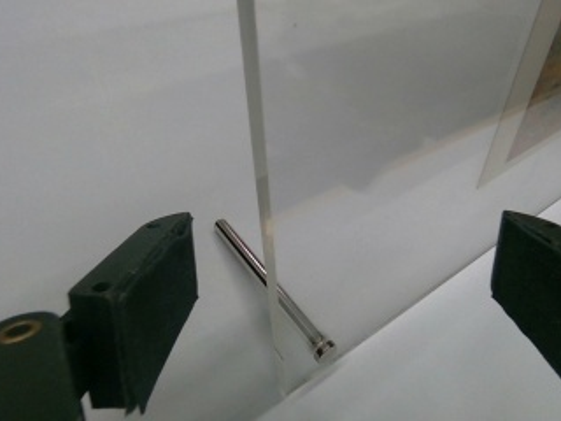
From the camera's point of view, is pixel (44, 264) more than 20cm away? Nope
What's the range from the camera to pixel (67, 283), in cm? 14cm
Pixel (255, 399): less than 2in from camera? Nope
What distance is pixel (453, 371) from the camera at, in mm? 131mm
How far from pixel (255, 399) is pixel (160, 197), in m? 0.09m
